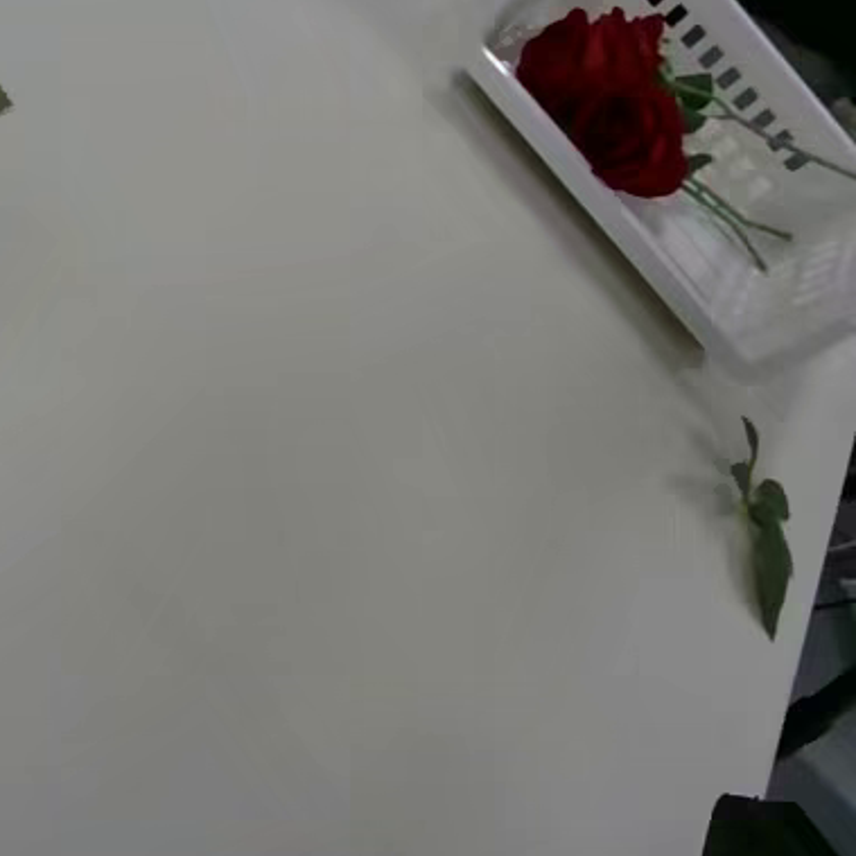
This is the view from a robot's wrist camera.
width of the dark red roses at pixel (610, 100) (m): 0.106
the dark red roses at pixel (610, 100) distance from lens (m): 0.671
